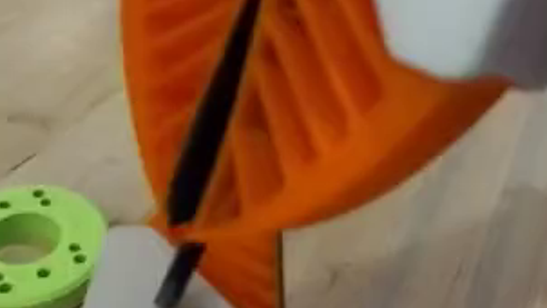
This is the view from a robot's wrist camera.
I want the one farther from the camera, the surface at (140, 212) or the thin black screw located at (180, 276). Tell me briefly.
The surface at (140, 212), I'd say.
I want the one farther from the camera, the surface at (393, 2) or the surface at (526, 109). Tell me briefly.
The surface at (526, 109), I'd say.
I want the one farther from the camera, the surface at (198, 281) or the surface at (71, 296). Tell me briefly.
The surface at (71, 296), I'd say.
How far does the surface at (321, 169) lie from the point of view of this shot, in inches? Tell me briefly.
Around 4.7 inches.
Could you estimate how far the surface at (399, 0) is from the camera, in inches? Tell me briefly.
3.9 inches, roughly.
